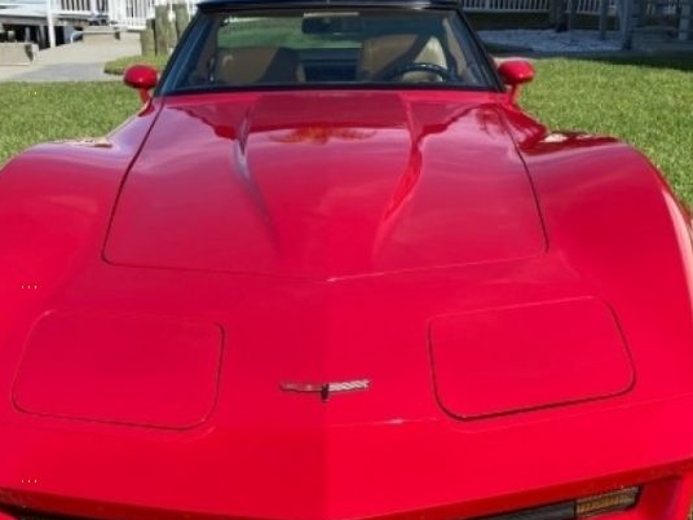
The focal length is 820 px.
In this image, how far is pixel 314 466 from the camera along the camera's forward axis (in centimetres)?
140

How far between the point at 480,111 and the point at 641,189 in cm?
90

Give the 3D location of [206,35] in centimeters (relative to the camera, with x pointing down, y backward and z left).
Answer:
(-88, -331, 55)

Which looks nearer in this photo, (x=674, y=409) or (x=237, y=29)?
(x=674, y=409)

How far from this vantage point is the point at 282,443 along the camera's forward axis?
1.42 meters

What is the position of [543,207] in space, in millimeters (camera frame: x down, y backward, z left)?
(-122, -1918, -465)

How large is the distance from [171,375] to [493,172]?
101 centimetres

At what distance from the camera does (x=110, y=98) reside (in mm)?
9416

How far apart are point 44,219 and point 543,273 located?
113 centimetres

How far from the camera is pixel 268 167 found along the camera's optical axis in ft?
6.91

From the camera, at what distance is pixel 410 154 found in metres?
2.20

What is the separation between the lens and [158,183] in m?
2.10

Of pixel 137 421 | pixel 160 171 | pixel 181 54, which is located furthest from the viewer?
pixel 181 54

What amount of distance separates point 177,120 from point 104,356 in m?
1.28

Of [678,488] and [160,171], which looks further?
[160,171]

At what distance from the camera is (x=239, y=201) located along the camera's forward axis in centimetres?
195

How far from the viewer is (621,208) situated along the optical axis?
1.88 meters

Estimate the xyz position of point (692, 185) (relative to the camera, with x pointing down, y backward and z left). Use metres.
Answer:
(-0.46, -5.07, -2.17)

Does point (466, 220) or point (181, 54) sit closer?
point (466, 220)

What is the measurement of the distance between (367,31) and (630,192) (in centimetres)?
165

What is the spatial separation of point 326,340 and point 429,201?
557 millimetres

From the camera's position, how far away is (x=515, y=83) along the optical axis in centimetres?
336

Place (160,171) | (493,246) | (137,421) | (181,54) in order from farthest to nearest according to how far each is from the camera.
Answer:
(181,54) → (160,171) → (493,246) → (137,421)
